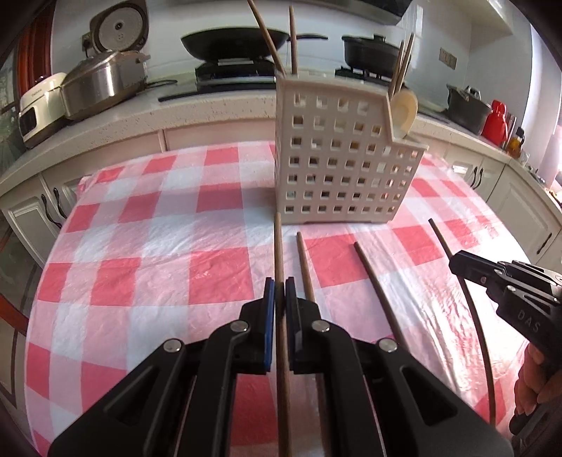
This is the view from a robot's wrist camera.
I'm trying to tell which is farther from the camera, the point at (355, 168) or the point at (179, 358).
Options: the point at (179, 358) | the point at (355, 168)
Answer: the point at (355, 168)
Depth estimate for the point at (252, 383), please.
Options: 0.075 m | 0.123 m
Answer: 0.123 m
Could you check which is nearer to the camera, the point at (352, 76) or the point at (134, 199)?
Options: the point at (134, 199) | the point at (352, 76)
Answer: the point at (134, 199)
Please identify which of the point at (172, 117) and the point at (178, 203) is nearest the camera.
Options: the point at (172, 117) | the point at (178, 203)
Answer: the point at (178, 203)
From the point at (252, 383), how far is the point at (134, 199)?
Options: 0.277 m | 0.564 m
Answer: 0.277 m
